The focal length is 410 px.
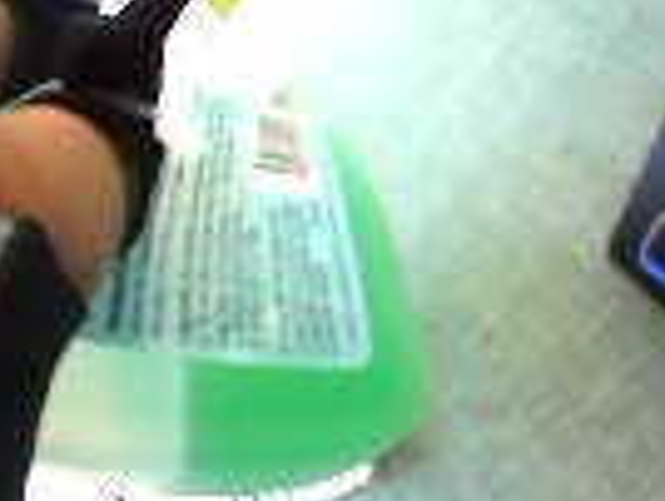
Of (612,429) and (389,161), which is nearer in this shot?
(612,429)

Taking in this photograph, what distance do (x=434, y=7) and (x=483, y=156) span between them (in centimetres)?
8.0

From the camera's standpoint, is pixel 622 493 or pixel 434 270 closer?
pixel 622 493

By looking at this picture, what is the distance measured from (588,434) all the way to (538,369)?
0.071ft

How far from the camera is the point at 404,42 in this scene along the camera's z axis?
15.9cm

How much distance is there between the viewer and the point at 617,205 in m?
0.08

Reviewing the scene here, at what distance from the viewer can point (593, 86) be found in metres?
0.09

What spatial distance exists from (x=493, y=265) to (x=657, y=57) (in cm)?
7.5

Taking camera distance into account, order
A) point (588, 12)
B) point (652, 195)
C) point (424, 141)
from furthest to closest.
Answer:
point (424, 141) > point (588, 12) > point (652, 195)

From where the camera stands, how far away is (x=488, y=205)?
0.11 meters

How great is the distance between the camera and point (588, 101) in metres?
0.09

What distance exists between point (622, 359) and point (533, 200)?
49mm

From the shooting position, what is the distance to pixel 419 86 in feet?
0.48

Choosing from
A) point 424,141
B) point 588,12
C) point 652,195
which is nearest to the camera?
point 652,195

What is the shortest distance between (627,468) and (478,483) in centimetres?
4.4

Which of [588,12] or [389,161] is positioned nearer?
[588,12]

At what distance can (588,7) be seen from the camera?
9.1 centimetres

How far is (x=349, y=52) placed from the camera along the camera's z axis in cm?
19.2

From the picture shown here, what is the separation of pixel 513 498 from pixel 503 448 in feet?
0.05

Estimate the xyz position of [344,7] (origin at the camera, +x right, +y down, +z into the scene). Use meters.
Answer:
(-0.001, -0.139, 0.210)

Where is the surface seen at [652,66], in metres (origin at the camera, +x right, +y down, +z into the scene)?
(0.080, -0.048, 0.074)

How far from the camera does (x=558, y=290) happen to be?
0.301 ft

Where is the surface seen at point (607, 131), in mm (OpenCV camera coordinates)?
(70, -30, 84)
